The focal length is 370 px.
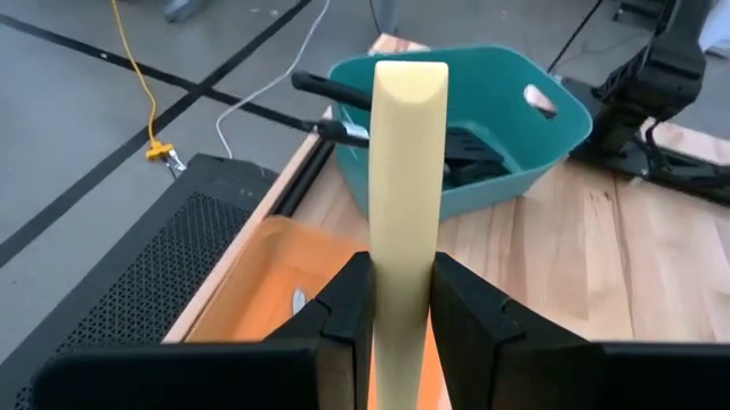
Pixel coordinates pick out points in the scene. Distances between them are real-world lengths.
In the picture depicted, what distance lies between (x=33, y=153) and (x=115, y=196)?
1.436 feet

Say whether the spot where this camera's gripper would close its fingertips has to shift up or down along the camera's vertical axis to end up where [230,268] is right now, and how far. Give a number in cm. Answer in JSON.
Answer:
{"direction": "down", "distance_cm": 3.0}

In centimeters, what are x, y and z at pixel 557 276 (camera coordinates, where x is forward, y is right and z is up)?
(42.2, 21.7, -7.8)

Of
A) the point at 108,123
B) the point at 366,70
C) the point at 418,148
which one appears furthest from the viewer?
the point at 108,123

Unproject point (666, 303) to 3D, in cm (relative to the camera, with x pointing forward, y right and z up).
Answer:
(41.9, 34.3, -10.9)

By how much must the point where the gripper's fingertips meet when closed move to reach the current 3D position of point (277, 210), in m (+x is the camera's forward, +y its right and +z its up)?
(0.298, -0.110, 0.017)

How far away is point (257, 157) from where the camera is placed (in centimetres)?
164.2

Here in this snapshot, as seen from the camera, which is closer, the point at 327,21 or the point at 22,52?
the point at 22,52

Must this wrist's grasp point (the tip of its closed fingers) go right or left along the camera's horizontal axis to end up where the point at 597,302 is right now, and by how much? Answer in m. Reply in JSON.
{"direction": "right", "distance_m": 0.245}

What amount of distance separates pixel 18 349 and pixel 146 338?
14.1cm

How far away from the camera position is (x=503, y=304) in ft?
0.234

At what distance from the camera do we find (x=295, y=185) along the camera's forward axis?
42.9 centimetres

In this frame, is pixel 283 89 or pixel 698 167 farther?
pixel 283 89

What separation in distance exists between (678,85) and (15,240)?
1.781 m

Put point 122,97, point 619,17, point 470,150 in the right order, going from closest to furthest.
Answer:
point 470,150
point 122,97
point 619,17

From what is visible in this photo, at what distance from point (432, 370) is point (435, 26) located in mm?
2805

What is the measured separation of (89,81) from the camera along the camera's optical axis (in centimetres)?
179.4

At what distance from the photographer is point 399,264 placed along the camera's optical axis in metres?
0.098

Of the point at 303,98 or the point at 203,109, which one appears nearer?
the point at 203,109

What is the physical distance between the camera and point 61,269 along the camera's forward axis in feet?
3.930

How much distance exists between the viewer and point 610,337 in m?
0.383

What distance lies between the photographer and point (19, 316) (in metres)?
1.096

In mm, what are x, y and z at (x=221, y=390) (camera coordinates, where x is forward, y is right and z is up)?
(36, -14, -18)

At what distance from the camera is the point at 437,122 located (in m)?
0.090

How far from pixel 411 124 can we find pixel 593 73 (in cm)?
314.6

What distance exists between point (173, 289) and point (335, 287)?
0.521 metres

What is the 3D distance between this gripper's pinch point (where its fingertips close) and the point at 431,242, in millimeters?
16
